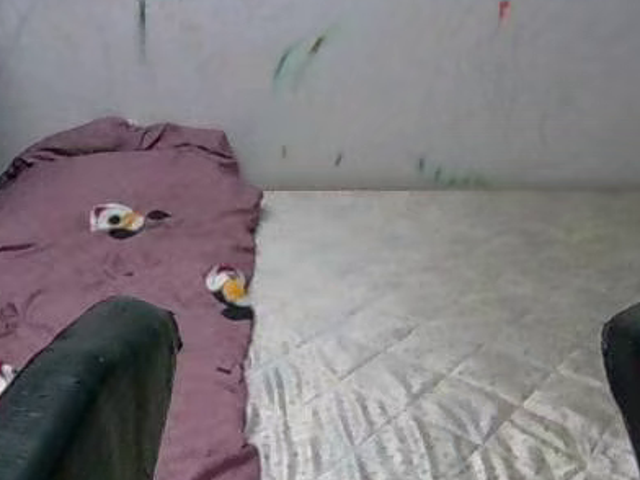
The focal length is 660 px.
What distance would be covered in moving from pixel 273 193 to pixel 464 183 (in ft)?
1.369

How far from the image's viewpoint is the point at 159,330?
8.9cm

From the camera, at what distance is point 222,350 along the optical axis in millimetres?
812

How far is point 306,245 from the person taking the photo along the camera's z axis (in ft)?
3.736

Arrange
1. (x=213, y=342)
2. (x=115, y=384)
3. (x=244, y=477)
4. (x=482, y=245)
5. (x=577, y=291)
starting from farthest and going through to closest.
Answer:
(x=482, y=245) > (x=577, y=291) > (x=213, y=342) > (x=244, y=477) > (x=115, y=384)

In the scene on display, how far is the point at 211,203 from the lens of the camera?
1.187 m

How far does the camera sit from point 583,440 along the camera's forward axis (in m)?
0.693

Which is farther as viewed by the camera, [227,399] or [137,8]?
[137,8]

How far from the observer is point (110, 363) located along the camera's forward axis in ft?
0.249

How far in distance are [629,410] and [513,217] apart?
1.230 m

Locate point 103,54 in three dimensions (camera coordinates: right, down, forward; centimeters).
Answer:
(-41.3, -35.3, 131.0)

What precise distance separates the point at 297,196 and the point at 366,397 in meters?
0.662

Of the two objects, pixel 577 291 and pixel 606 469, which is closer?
pixel 606 469

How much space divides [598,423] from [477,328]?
0.721 feet

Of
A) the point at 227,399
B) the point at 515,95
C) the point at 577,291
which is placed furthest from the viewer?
the point at 515,95

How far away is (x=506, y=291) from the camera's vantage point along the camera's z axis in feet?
3.289

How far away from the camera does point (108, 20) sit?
1.289 m

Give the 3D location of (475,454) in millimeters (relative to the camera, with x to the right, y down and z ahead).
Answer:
(162, 222, 671)

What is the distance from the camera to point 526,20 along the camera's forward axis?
133.1 centimetres

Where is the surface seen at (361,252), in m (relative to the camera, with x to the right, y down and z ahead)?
(0.071, 0.021, 1.116)

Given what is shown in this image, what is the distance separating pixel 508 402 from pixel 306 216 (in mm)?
603

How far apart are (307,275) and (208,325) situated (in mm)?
225

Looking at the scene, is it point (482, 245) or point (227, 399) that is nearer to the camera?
point (227, 399)
